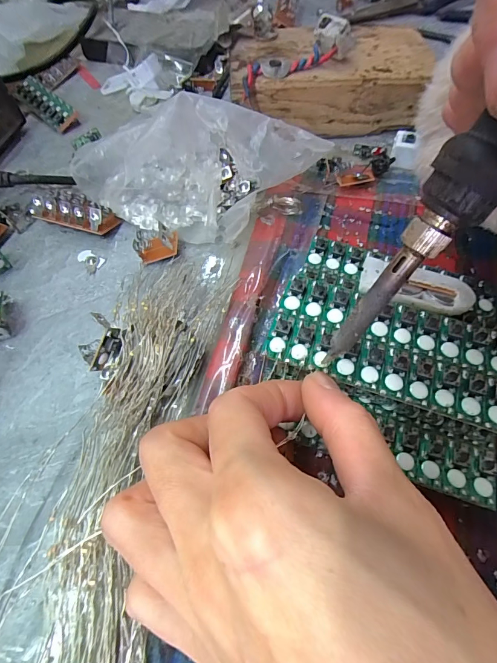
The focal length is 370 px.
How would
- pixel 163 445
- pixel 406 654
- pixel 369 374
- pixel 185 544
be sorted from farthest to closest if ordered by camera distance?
pixel 369 374 → pixel 163 445 → pixel 185 544 → pixel 406 654

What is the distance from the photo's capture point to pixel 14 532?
0.463 feet

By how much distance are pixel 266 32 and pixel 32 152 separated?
19.2 centimetres

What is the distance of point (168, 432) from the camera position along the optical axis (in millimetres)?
115

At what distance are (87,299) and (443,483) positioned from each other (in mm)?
188

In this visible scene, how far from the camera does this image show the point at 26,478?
0.497 feet

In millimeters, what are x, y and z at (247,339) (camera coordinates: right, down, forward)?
(0, 4, 181)

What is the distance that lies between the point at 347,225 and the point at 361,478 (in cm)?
17.1

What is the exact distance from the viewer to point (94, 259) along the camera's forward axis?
214 mm

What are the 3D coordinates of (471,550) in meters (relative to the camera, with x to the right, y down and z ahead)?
(0.085, 0.083, 0.138)

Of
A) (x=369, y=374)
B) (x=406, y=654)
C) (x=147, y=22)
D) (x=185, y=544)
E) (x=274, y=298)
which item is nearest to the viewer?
(x=406, y=654)

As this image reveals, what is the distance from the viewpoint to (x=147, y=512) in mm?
106

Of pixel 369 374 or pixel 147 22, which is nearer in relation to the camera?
pixel 369 374

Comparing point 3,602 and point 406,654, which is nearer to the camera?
point 406,654

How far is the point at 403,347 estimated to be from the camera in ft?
0.494

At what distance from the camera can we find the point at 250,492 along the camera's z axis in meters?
0.076

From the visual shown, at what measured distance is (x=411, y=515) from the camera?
8.6 centimetres

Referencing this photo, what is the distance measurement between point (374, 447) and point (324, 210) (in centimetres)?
17.1

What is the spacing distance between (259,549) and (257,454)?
0.021m

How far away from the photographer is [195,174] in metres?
0.232

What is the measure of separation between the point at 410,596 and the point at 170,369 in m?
0.123

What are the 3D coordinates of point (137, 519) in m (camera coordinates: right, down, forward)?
(-0.032, 0.054, 0.103)

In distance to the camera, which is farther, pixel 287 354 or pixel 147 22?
pixel 147 22
